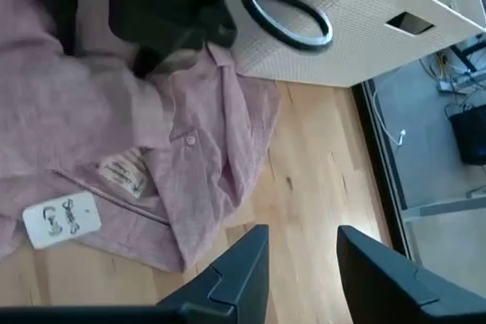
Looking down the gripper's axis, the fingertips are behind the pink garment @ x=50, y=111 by 0.153 m.
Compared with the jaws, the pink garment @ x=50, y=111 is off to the left.
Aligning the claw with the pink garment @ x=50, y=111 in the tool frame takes 0.180 m left and 0.020 m up.
